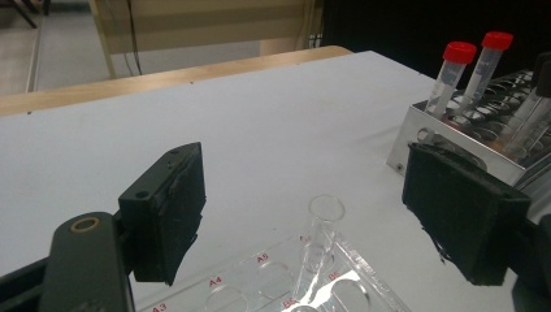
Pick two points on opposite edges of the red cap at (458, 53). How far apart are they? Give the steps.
Actual size ≈ 1.8 cm
Edges: (457, 63), (461, 42)
Apparent size = √((461 − 457)² + (63 − 42)²) = 21 px
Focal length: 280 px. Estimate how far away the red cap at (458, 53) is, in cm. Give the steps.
Distance = focal length × actual size / apparent size = 280 × 1.8 / 21 = 24.0 cm
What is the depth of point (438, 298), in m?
0.198
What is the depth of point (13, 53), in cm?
213.3
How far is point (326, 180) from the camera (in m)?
0.285
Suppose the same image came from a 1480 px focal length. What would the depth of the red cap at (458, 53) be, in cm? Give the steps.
Distance = focal length × actual size / apparent size = 1480 × 1.8 / 21 = 126.9 cm
